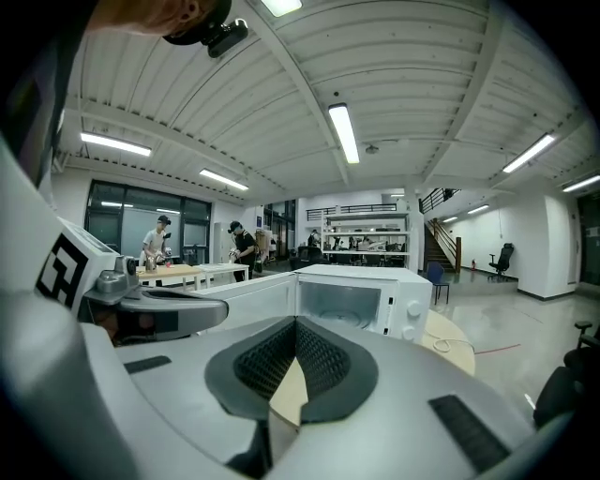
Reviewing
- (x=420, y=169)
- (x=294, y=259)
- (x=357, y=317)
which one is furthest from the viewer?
(x=420, y=169)

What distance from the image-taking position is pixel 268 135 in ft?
6.371

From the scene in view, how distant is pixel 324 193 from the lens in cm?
388.0

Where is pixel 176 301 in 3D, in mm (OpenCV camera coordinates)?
(-107, 50, 99)

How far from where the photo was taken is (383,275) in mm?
424

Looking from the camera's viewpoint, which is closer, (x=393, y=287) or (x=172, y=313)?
(x=172, y=313)

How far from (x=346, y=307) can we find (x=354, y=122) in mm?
2390

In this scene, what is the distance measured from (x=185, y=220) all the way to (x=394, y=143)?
213.87 inches

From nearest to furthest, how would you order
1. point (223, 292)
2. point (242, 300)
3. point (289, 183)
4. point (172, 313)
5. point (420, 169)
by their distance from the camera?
point (172, 313) → point (223, 292) → point (242, 300) → point (420, 169) → point (289, 183)

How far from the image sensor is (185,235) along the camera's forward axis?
3597mm

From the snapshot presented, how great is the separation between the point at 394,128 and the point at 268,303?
278.0 centimetres

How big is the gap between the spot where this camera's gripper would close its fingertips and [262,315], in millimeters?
323

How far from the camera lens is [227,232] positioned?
4.133 metres

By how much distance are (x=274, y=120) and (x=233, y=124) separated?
605 mm

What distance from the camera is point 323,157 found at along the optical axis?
258.9 cm

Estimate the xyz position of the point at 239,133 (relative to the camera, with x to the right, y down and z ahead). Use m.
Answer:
(-0.918, -1.800, 1.831)

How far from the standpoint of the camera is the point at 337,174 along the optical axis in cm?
324.4

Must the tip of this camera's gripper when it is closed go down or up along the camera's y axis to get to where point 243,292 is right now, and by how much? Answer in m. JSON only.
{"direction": "down", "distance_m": 0.061}

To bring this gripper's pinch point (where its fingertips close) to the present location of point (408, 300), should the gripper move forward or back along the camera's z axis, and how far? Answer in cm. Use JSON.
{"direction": "forward", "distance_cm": 20.7}

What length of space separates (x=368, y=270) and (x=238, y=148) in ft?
9.384

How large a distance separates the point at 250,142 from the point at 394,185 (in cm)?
334.7

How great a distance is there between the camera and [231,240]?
13.957 feet

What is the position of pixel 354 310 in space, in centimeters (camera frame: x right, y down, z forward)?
(27.4, 30.7, 60.8)

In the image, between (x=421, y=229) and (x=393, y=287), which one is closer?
(x=393, y=287)

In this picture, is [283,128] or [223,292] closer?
[223,292]

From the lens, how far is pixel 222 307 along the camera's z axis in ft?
0.425

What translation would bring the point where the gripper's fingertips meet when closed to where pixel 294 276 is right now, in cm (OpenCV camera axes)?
(0.0, 5.6, 39.2)
